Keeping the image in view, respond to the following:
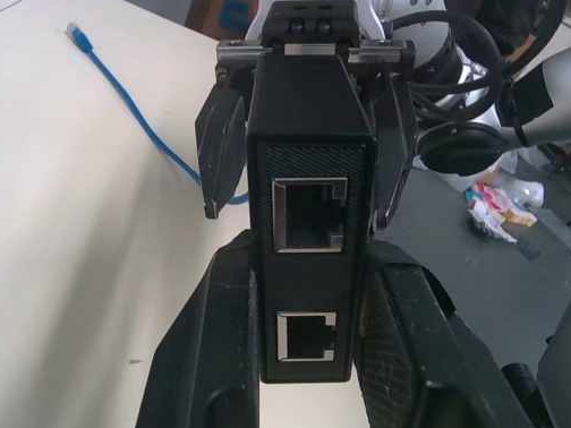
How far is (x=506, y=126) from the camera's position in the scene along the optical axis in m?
0.33

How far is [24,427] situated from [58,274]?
83mm

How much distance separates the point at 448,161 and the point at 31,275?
0.29 metres

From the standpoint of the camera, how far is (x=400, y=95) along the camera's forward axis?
0.16m

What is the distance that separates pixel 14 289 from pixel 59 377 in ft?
0.18

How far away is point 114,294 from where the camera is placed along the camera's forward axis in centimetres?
24.8

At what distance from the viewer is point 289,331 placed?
3.57 inches

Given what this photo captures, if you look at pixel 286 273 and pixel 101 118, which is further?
pixel 101 118

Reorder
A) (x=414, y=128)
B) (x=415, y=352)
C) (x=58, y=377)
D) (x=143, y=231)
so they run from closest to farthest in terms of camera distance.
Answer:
(x=415, y=352)
(x=414, y=128)
(x=58, y=377)
(x=143, y=231)

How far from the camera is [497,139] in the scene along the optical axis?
331 millimetres

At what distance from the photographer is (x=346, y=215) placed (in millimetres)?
81

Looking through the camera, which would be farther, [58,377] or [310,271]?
[58,377]

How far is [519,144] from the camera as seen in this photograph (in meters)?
0.33

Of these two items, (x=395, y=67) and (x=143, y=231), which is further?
(x=143, y=231)

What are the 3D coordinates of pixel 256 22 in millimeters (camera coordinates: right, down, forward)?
(-12, -82, 188)

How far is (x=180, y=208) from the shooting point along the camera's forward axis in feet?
1.08

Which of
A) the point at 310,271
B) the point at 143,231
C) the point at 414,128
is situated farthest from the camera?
the point at 143,231

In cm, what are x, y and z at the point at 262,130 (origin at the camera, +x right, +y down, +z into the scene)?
(-0.4, -1.4, 7.7)

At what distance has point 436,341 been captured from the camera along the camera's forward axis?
0.209 feet

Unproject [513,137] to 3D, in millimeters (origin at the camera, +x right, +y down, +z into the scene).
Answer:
(167, -56, 331)

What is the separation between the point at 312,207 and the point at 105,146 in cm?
30.1

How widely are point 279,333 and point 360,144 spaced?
1.63 inches
